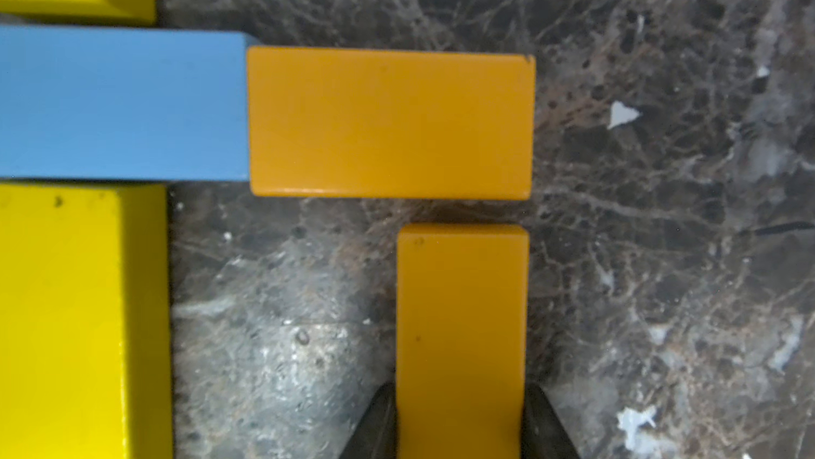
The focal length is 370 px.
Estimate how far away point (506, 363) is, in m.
0.08
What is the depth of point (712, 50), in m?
0.09
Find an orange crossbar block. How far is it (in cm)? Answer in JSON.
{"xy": [392, 123], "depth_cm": 7.8}
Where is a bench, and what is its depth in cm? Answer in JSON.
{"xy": [279, 361], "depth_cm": 9.7}
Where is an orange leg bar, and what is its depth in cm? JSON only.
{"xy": [462, 304], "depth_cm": 8.1}
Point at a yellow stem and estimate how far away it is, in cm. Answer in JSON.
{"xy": [70, 333], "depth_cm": 7.9}
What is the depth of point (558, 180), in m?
0.10
